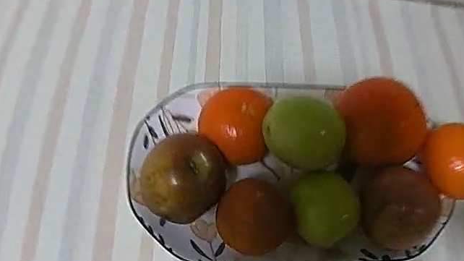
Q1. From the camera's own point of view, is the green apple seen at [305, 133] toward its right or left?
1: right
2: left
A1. 1

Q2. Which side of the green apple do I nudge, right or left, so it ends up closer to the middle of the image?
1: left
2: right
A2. 2

